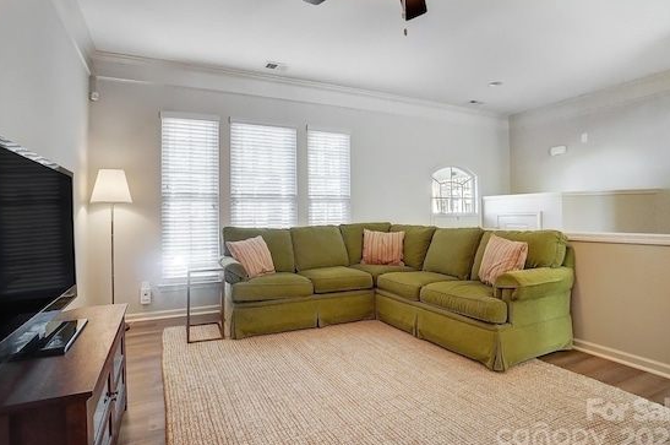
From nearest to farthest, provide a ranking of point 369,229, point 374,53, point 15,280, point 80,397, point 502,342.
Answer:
point 80,397
point 15,280
point 502,342
point 374,53
point 369,229

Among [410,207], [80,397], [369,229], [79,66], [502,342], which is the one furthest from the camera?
[410,207]

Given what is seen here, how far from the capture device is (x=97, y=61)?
3.64 metres

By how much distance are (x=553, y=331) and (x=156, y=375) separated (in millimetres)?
3011

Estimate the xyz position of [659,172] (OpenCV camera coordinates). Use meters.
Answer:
(3.98, -0.62, 4.64)

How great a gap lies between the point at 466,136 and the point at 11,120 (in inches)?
231

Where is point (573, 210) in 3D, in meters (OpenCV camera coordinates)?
(3.10, -0.17, 4.90)

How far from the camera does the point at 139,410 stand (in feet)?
7.05

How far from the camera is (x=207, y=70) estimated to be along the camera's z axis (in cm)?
413

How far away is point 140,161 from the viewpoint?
3.85 meters

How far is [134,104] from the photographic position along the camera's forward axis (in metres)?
3.82

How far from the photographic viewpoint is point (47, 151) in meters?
2.36

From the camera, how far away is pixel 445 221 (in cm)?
600

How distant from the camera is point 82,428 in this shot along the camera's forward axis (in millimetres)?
1121

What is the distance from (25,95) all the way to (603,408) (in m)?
3.73

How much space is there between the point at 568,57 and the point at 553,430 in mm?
3817

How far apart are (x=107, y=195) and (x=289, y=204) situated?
2020 millimetres

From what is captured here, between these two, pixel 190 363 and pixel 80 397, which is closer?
pixel 80 397

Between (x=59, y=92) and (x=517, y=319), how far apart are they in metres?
3.74

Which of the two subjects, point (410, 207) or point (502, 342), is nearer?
point (502, 342)

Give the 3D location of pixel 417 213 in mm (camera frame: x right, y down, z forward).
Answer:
(1257, -140, 5706)

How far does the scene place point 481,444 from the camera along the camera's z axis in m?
1.84
